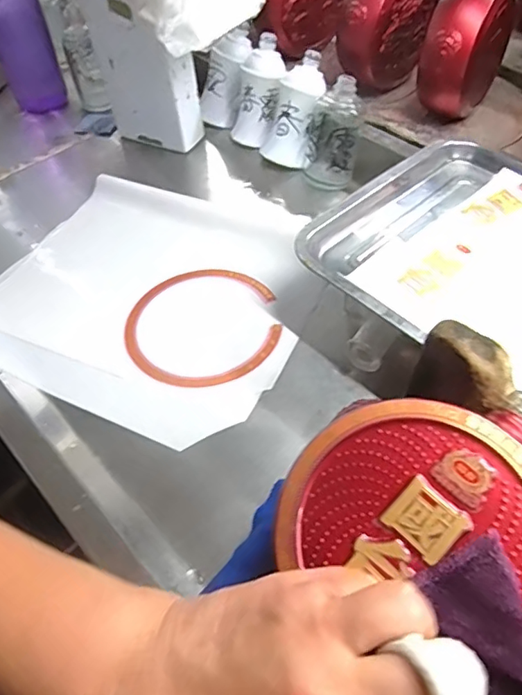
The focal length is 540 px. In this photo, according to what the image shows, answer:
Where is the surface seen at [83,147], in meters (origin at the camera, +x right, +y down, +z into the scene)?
(-0.234, -0.264, 0.710)

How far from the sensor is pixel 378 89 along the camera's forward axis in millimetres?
676

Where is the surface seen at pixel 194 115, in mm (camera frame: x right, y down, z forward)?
(-81, -283, 652)

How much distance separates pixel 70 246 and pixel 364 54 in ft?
1.307

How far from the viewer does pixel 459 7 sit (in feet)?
1.758

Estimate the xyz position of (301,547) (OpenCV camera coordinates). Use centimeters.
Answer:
(1.9, 9.5, 25.7)

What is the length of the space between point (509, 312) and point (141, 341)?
30.1 centimetres

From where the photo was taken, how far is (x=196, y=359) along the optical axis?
0.456 m

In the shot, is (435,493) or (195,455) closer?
(435,493)

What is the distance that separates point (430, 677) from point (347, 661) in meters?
0.027

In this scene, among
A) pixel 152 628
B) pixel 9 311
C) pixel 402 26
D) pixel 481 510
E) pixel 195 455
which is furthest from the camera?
pixel 402 26

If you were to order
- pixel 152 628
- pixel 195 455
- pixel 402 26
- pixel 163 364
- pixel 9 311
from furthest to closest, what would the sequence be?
1. pixel 402 26
2. pixel 9 311
3. pixel 163 364
4. pixel 195 455
5. pixel 152 628

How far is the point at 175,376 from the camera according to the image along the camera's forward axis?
0.448 meters

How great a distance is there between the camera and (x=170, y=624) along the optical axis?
0.213 meters

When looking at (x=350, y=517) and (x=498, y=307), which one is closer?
(x=350, y=517)

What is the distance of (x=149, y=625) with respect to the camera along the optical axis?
8.45 inches

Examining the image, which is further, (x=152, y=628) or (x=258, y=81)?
(x=258, y=81)

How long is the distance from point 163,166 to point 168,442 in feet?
1.404

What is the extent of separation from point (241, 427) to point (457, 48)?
0.442m

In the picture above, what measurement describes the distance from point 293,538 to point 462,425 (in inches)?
3.84

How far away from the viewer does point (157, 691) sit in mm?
198

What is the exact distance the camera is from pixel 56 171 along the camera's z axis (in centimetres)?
69.7

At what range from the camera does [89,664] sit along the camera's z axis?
0.681 feet
